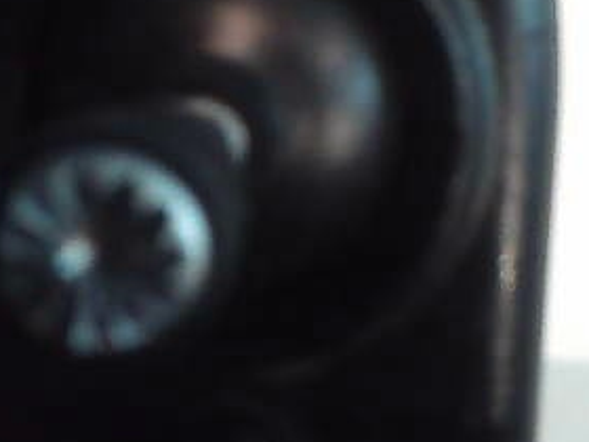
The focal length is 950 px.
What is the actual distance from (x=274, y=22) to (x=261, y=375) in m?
0.02

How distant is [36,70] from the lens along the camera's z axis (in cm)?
6.0

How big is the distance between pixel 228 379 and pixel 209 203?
0.048 ft

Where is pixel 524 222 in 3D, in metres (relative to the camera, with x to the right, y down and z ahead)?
(0.014, 0.000, 0.058)

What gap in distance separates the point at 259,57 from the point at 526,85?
1.6 cm

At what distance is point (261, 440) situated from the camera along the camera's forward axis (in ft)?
0.21

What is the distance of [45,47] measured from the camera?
0.196ft

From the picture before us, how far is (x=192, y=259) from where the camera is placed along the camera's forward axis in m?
0.05

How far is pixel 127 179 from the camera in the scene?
0.05 metres

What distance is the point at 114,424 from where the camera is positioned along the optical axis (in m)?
0.06

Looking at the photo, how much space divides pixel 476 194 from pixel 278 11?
16mm

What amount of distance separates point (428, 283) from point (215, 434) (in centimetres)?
1.7

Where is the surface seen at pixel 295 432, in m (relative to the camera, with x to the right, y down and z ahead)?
(0.000, 0.013, 0.063)

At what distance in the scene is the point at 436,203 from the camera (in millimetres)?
58

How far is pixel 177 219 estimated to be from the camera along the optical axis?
52 millimetres

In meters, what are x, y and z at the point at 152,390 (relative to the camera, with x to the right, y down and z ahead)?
(-0.009, 0.010, 0.063)

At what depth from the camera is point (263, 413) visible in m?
0.06
